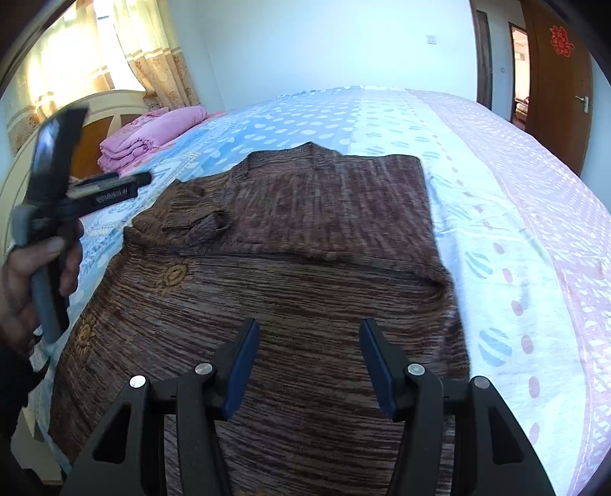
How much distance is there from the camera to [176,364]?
138mm

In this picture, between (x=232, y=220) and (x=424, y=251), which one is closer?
(x=424, y=251)

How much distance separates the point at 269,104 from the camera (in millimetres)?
880

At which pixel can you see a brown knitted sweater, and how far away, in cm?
[306,267], 18.0 cm

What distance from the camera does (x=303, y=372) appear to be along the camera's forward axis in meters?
0.125

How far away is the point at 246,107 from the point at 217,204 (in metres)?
1.099

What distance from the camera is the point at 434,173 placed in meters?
0.258

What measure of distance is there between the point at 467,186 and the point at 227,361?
301mm

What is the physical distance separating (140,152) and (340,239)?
3.604ft

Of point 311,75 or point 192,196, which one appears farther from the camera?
point 311,75

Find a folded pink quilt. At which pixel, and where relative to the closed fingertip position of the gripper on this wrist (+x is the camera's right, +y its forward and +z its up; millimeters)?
[153,134], offset (-707, 645, 622)

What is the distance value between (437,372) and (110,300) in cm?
32.3

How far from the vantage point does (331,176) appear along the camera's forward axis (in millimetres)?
265

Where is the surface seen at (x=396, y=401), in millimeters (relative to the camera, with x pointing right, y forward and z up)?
(28, 61, -44)

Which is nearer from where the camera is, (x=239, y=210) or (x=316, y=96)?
(x=239, y=210)

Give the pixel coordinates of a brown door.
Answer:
(554, 76)

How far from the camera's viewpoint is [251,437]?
10.1 cm

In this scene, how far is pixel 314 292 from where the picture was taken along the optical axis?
0.535 feet

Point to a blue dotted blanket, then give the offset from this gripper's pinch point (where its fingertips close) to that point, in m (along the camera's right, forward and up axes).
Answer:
[306,115], offset (-0.008, 0.437, 0.451)

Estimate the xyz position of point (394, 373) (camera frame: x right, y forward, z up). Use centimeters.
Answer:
(3.0, 7.0, -3.8)

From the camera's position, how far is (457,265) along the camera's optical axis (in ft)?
0.518
